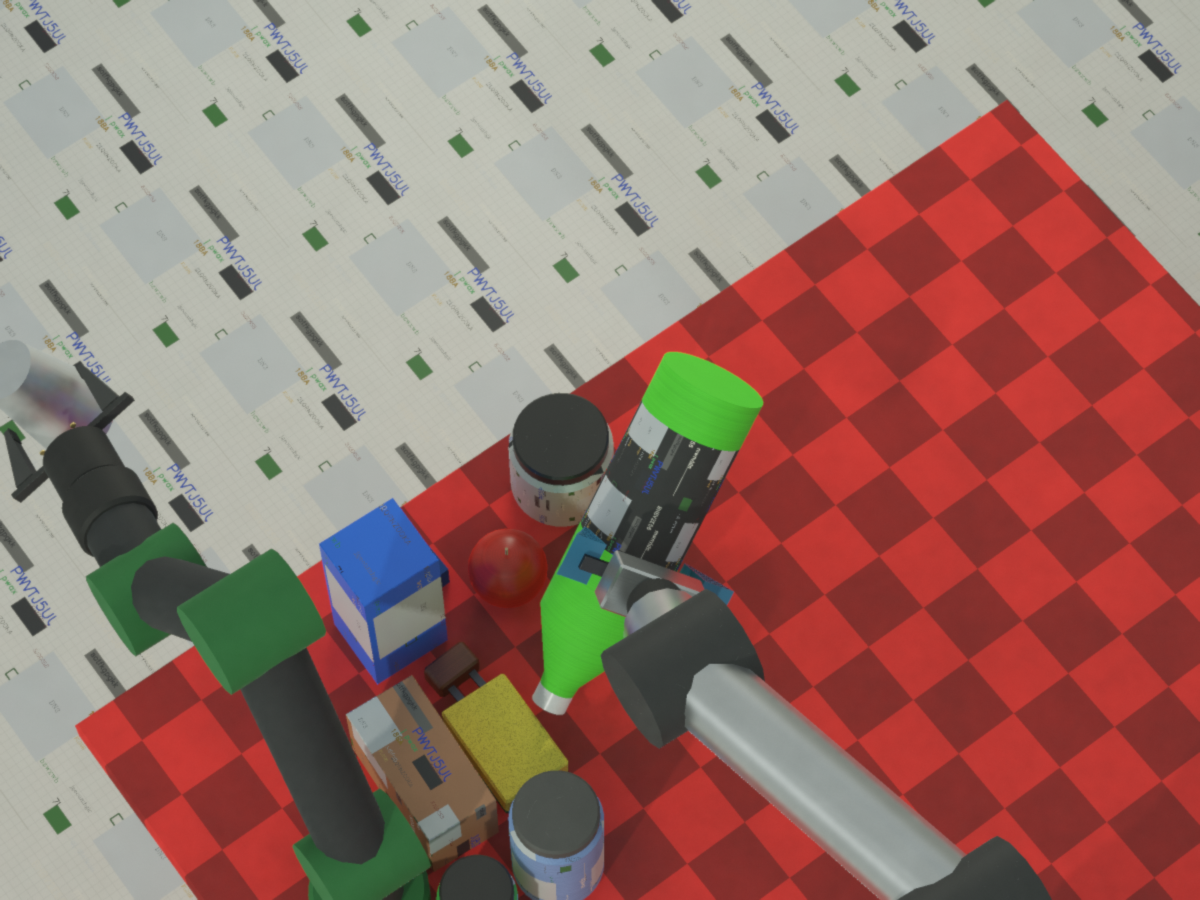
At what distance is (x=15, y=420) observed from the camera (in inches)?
106.58

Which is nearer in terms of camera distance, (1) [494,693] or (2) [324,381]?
(1) [494,693]

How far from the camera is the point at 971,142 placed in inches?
117.07

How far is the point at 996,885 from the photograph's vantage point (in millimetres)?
2297

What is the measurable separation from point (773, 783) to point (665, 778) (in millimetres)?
337

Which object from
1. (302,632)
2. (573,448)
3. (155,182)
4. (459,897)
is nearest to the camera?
(302,632)

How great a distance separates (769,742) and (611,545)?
29.3 cm

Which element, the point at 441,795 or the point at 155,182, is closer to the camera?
the point at 441,795

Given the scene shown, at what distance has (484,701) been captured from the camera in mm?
2714

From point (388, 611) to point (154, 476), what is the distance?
3.095 ft

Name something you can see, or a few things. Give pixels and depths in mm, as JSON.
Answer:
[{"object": "jar", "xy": [558, 457], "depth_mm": 2736}]

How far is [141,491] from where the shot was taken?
2.621m

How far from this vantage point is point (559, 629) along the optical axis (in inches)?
104.49

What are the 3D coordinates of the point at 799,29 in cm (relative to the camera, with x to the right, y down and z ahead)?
(22.8, -48.0, 376.0)

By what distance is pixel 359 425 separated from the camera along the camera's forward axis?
3547 mm

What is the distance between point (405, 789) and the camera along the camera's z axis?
8.619 feet

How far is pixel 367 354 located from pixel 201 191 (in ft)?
0.917

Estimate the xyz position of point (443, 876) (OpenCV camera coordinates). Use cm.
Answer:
(-12.3, 33.5, 258.2)
